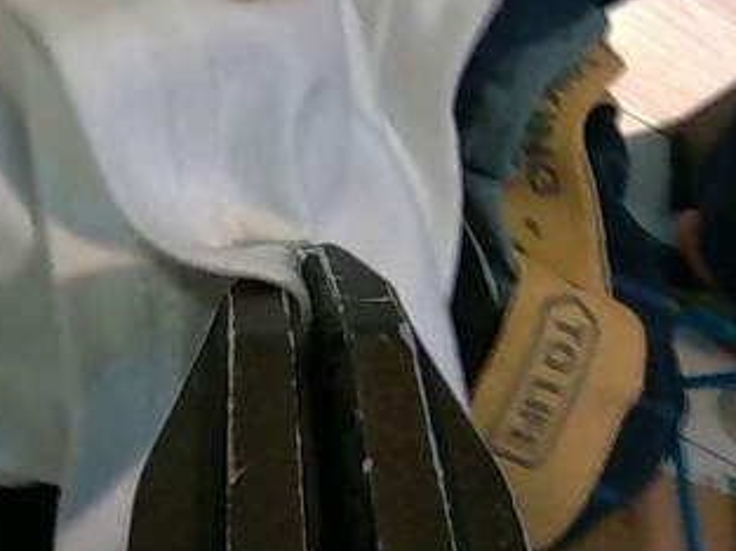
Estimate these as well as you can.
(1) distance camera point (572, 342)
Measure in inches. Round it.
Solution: 9 in.
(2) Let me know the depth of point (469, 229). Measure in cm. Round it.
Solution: 22 cm.
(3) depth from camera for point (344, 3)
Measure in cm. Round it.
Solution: 15 cm.
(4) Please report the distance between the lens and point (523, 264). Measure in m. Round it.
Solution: 0.22 m.
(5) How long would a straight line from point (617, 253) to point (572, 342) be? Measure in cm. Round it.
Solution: 5 cm.
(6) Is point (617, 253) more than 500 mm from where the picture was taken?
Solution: No.
